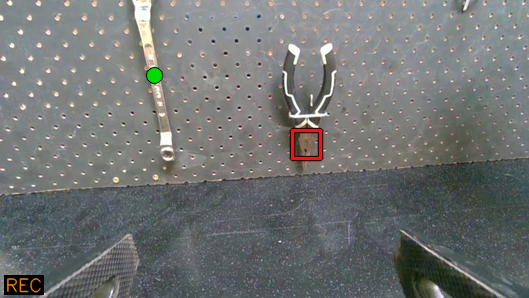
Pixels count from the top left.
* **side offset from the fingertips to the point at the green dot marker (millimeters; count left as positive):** +132
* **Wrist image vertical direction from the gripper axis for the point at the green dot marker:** up
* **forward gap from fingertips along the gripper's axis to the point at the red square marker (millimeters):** 252
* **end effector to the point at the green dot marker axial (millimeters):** 227
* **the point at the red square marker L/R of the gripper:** right
